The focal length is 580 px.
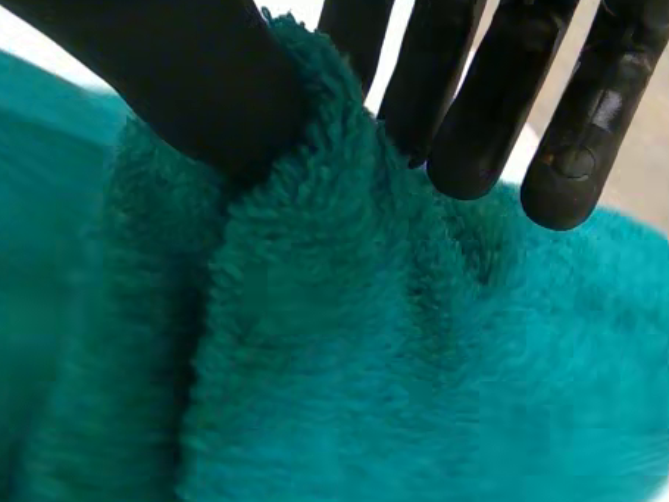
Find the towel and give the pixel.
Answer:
(400, 408)

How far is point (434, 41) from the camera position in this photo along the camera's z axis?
140 mm

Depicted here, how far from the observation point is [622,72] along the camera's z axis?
0.113 m

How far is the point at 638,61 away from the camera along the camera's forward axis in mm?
113

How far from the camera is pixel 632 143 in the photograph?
2.076 feet

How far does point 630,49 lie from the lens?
0.369 ft
